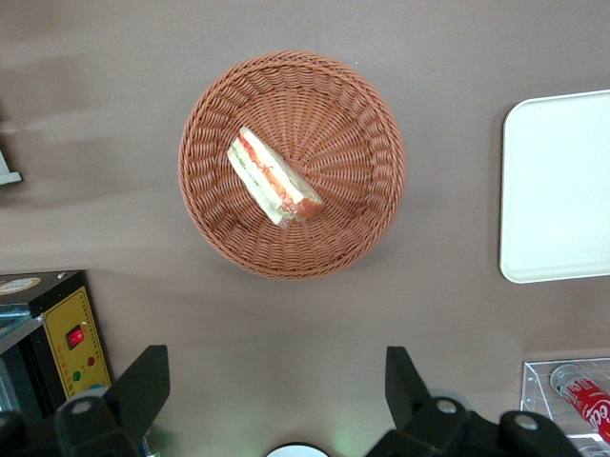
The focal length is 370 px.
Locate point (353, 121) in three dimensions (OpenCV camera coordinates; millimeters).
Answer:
(61, -150, 494)

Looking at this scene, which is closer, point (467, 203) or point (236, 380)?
point (467, 203)

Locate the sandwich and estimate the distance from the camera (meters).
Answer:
(271, 177), 0.434 meters

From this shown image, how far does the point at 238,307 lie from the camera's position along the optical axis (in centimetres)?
59.1

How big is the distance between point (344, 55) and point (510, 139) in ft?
0.83

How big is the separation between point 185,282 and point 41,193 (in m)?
0.25

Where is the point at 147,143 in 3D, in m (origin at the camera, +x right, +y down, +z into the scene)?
(-0.228, -0.128, 0.523)

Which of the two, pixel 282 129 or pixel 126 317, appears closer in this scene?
pixel 282 129

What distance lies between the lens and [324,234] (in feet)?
1.76

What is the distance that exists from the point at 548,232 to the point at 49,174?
74.0cm

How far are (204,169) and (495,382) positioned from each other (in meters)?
0.57

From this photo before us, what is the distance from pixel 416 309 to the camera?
0.58 metres

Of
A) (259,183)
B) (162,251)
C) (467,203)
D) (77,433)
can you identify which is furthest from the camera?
(162,251)

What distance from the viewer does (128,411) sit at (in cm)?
11.6

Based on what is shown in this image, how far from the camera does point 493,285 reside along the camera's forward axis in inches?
22.33

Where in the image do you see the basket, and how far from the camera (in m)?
[372,228], 0.498 m

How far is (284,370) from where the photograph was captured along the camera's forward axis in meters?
0.62

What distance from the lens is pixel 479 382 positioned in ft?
2.02

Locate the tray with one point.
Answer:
(559, 190)

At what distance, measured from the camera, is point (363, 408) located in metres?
0.64
